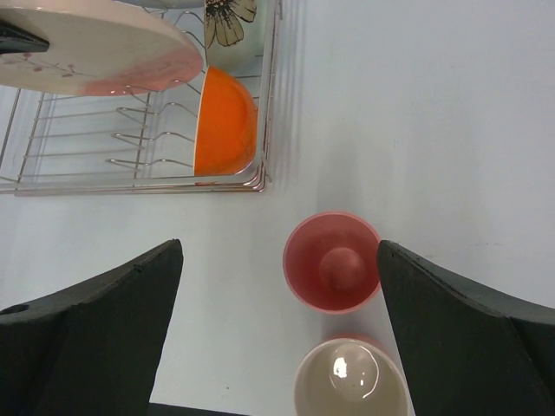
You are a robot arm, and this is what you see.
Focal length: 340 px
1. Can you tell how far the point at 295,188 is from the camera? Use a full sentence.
Along the camera's viewing axis, the point at 295,188 is 38.9 cm out.
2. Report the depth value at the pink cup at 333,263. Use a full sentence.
Seen from the camera, the pink cup at 333,263 lies at a depth of 35.6 cm.
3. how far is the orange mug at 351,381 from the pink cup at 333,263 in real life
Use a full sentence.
distance from the pink cup at 333,263 to the orange mug at 351,381 is roughly 11.2 cm
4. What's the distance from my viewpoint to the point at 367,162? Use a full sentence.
Along the camera's viewing axis, the point at 367,162 is 37.5 cm out.
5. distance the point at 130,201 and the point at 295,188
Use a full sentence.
Between the point at 130,201 and the point at 295,188, the distance is 22.0 cm.
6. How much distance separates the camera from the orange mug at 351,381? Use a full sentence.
Along the camera's viewing axis, the orange mug at 351,381 is 30.4 cm out.
